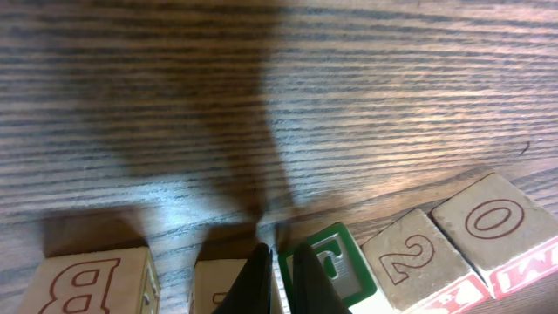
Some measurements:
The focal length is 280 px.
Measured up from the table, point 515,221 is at 20 millimeters.
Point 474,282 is 30 millimeters above the table.
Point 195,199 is 0 millimeters above the table.
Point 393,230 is 0 millimeters above the table.
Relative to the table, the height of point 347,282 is 22 millimeters.
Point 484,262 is 27 millimeters above the table.
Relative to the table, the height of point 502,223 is 19 millimeters.
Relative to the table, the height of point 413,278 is 22 millimeters.
